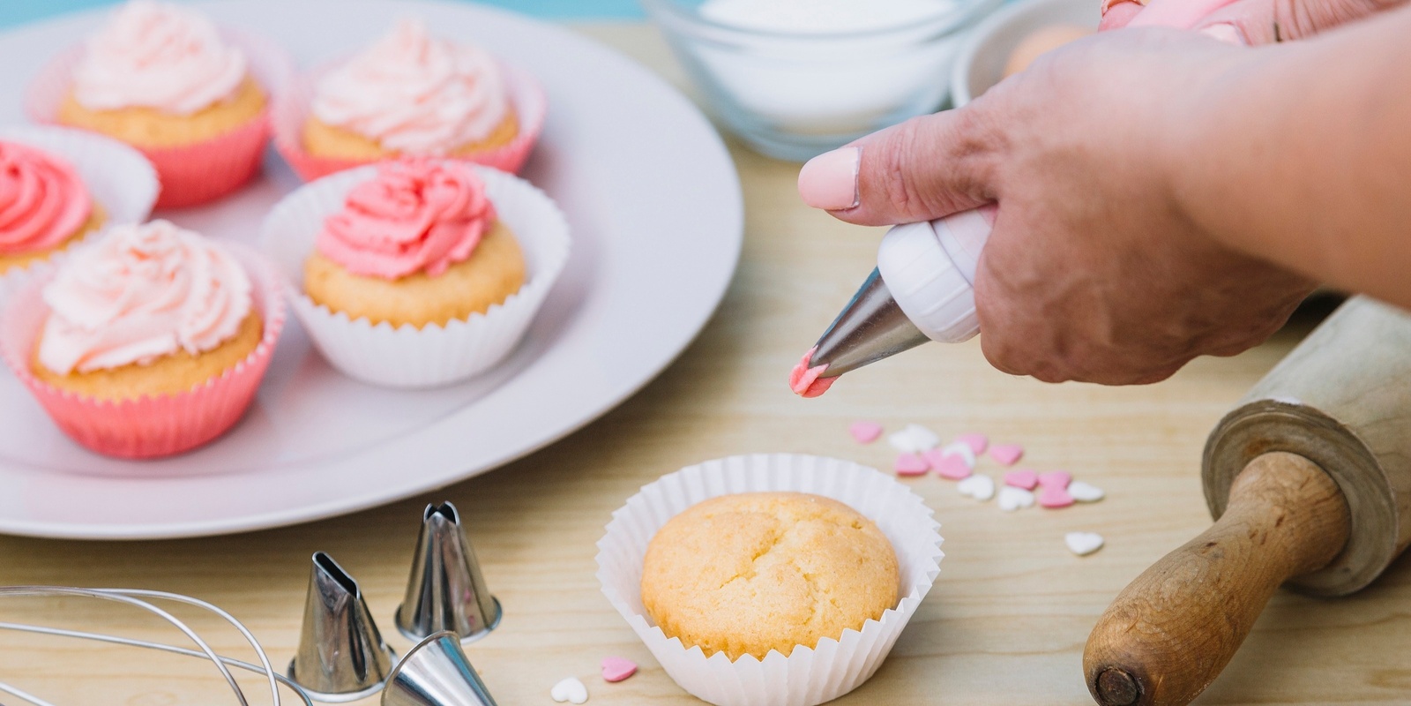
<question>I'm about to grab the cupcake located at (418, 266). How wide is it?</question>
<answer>That'd be about 0.066 metres.</answer>
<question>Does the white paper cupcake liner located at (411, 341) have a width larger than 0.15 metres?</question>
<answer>No</answer>
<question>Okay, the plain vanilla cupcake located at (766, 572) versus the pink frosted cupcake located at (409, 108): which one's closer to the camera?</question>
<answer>It's the plain vanilla cupcake.</answer>
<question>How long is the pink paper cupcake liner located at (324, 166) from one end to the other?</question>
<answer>Around 0.073 metres long.</answer>
